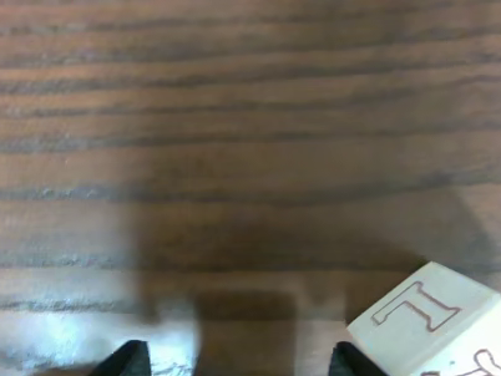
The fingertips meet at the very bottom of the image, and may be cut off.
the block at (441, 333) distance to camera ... 9 centimeters
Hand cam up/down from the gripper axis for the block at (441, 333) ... up
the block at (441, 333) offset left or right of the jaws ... right: 4 centimeters
